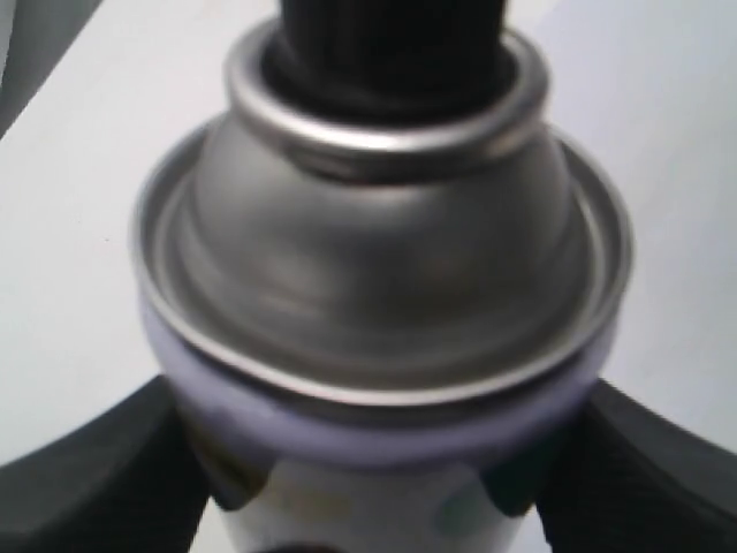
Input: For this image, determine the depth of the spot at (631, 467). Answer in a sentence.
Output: The camera is separated from the spot at (631, 467) by 0.077 metres.
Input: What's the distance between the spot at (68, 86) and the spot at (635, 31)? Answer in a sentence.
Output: As the crow flies, the spot at (68, 86) to the spot at (635, 31) is 0.403 metres.
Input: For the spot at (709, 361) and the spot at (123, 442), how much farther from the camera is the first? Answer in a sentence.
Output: The spot at (709, 361) is more remote from the camera than the spot at (123, 442) by 0.141 metres.
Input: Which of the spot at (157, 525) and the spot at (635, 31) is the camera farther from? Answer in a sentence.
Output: Seen from the camera, of the spot at (157, 525) and the spot at (635, 31) the further one is the spot at (635, 31).
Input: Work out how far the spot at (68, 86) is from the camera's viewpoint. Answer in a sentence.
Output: The camera is separated from the spot at (68, 86) by 0.448 metres.
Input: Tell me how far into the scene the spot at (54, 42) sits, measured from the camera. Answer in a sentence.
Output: The camera sees the spot at (54, 42) at a depth of 0.701 metres.
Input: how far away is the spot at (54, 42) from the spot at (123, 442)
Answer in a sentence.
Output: As the crow flies, the spot at (123, 442) to the spot at (54, 42) is 0.765 metres.
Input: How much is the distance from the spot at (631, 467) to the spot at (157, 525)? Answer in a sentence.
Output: Between the spot at (631, 467) and the spot at (157, 525), the distance is 0.070 metres.
